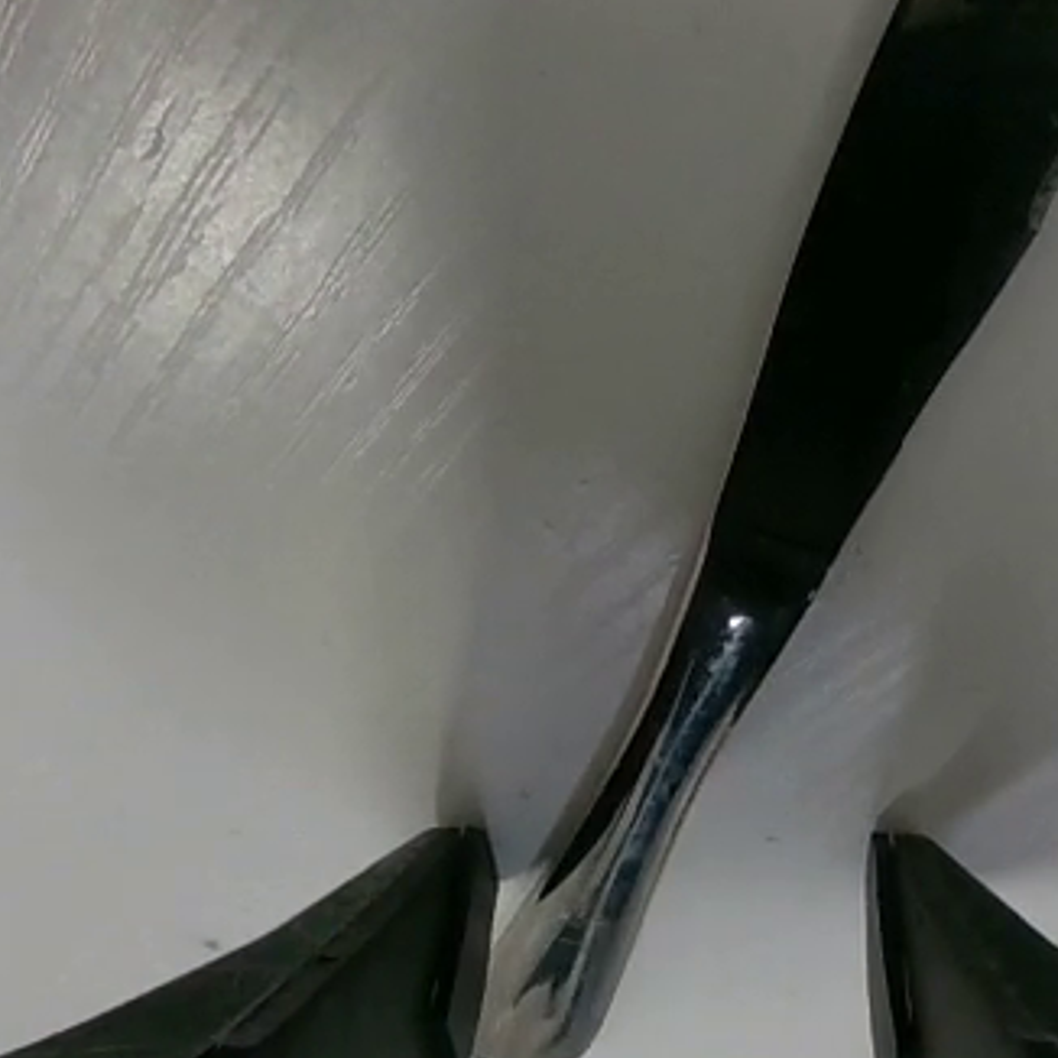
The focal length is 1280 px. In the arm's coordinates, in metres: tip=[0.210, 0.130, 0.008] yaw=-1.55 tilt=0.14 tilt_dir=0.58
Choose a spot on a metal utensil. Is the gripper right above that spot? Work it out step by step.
Metal utensil: pixel (1014, 27)
Spot straight below the gripper: (673, 864)
Gap right in the picture: about 0.025 m
Gap up in the picture: about 0.091 m
Picture right, in the arm's axes = (cos(yaw), sin(yaw)) = (cos(-1.55), sin(-1.55)) = (0.021, -1.000)
Picture up, in the arm's axes = (-sin(yaw), cos(yaw)) = (1.000, 0.021)
Move = gap right * picture right + gap up * picture up = 0.025 * (0.021, -1.000) + 0.091 * (1.000, 0.021) = (0.092, -0.023) m
Goal = tip + move = (0.210, 0.130) + (0.092, -0.023) = (0.302, 0.107) m
Length of the move = sqrt(0.092^2 + (-0.023)^2) = 0.095 m
Lined up (within 0.02 m)? 0.095 >= 0.02, so no
